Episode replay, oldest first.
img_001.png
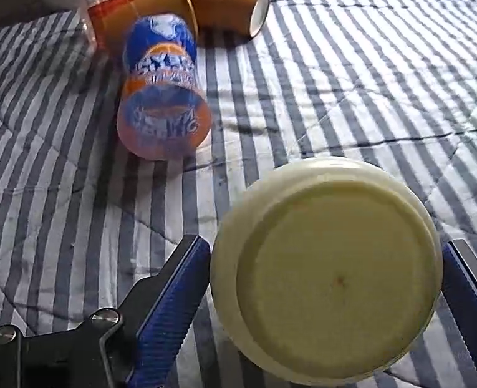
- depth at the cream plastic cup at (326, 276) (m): 0.104
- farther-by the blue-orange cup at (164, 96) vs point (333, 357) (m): 0.136
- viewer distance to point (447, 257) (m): 0.105
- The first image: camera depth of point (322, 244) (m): 0.106
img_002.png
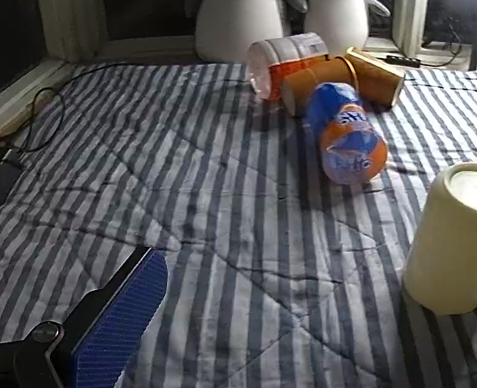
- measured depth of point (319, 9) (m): 0.598
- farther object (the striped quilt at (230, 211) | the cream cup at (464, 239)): striped quilt
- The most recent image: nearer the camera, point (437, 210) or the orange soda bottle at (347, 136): point (437, 210)
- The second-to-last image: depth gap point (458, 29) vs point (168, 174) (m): 0.107
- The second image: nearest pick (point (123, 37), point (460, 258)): point (460, 258)
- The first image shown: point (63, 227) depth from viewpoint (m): 0.243
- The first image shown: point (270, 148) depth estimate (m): 0.275
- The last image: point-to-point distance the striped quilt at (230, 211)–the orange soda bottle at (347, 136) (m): 0.130
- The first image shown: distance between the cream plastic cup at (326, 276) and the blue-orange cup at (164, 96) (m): 0.175
